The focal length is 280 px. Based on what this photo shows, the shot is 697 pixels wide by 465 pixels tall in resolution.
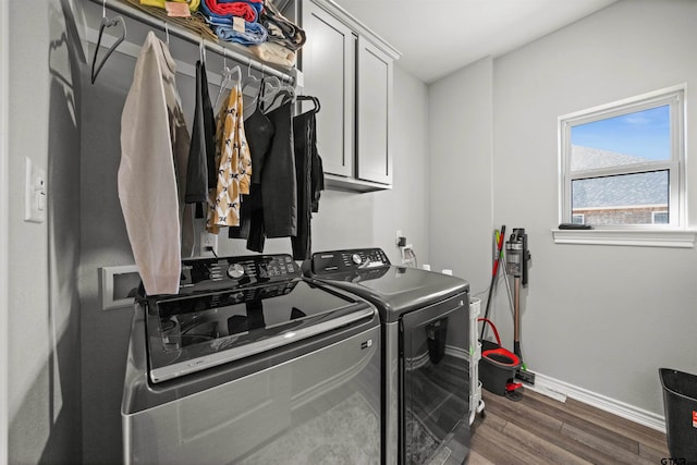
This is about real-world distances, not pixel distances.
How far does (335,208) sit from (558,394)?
2.29 metres

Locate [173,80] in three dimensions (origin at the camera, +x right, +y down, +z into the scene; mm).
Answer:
(-623, -544, 988)

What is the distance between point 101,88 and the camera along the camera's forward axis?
1105mm

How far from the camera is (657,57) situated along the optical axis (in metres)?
1.86

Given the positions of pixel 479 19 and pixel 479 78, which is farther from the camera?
pixel 479 78

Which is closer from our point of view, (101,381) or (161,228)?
(161,228)

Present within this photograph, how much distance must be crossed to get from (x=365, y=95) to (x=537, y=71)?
1720mm

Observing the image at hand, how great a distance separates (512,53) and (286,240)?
8.74 feet

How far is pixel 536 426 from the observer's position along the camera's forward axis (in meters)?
1.86

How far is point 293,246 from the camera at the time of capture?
4.38 feet

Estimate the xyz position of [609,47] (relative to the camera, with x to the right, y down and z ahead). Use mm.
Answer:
(1922, -1364, 2041)

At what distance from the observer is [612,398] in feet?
6.63

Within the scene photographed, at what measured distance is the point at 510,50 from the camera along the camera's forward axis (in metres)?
2.53

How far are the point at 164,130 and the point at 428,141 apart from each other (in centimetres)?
283

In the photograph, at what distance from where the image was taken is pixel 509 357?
2.28 meters

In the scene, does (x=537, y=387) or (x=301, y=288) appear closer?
(x=301, y=288)

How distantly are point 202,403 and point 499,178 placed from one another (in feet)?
9.22

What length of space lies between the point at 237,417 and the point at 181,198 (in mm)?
755

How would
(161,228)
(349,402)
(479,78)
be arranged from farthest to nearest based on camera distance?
(479,78), (349,402), (161,228)

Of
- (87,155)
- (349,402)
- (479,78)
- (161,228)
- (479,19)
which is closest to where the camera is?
(161,228)

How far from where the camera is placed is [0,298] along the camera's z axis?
438 millimetres

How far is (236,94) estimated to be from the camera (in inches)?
41.5

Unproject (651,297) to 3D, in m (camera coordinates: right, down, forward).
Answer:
(2.06, 0.44, 1.88)
